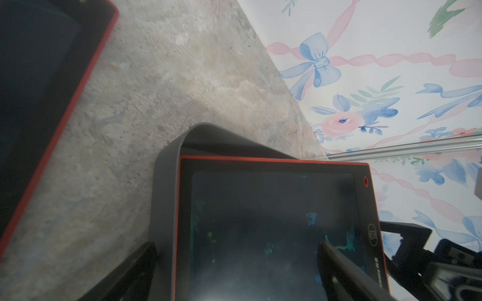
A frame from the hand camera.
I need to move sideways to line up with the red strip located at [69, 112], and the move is 90 millimeters to the left.
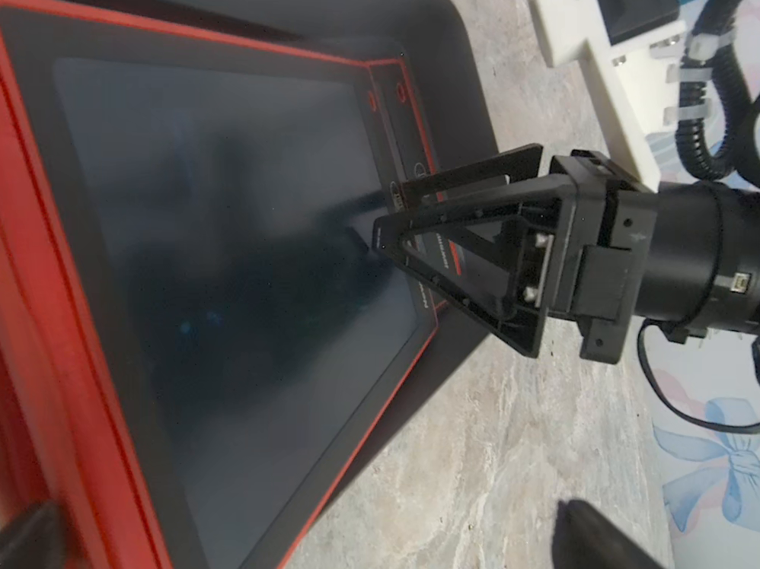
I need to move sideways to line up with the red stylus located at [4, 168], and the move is 54 millimeters to the left.
